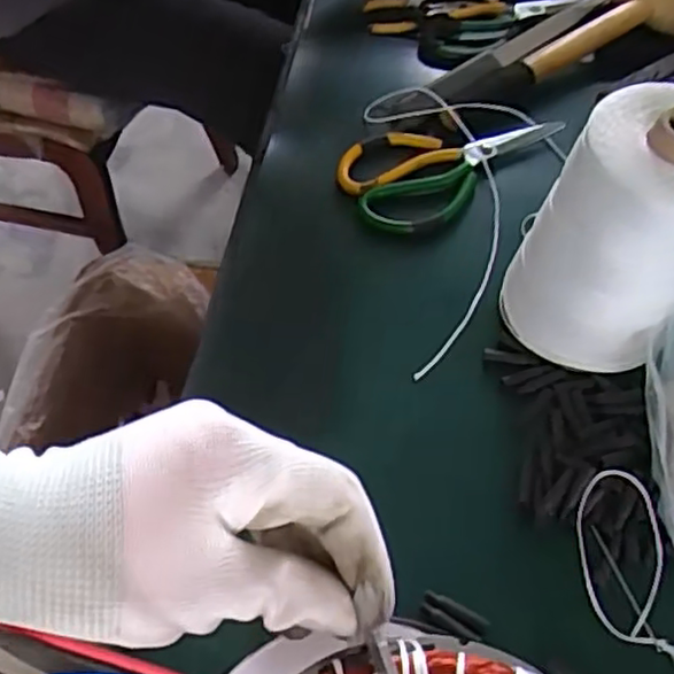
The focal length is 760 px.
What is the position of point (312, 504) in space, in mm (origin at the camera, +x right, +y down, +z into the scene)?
(-8, 55, 244)

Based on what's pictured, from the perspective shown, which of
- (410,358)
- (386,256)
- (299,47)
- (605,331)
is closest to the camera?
(605,331)

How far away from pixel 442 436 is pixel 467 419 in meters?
0.021

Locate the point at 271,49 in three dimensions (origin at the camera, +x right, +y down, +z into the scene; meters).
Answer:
(-0.079, -0.344, 0.926)

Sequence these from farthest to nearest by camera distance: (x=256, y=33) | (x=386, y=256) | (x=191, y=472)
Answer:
(x=256, y=33)
(x=386, y=256)
(x=191, y=472)

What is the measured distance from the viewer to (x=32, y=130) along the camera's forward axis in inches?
42.49

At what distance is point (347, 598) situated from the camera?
0.249 meters

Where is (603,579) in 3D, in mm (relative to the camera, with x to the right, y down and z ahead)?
(154, 140, 438)

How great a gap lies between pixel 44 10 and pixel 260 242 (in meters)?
0.521

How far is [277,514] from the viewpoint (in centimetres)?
24.1

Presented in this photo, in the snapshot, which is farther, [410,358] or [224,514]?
[410,358]

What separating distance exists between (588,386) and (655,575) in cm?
12.8

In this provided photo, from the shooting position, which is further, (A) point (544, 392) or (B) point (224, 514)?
(A) point (544, 392)

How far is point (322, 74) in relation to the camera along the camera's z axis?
700 mm

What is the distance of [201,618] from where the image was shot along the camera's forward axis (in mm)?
233

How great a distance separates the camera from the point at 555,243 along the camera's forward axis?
465 mm

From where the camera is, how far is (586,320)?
0.479 metres

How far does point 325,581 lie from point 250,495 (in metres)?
0.041

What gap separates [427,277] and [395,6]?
0.305 meters

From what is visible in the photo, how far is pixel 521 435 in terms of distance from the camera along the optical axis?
0.493 m

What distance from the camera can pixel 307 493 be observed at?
24.4cm

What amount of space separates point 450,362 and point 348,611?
297mm
